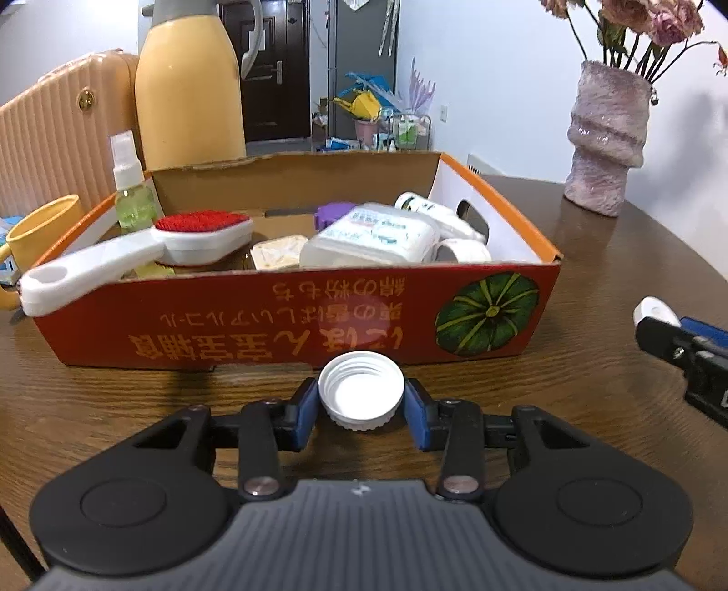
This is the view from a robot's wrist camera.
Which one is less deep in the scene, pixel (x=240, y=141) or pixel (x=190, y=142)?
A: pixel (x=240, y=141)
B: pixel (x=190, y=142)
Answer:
B
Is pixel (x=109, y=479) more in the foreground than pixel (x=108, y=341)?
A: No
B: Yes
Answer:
B
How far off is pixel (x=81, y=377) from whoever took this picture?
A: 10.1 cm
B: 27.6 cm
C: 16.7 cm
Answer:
C
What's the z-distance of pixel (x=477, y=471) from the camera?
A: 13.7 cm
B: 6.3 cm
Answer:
B
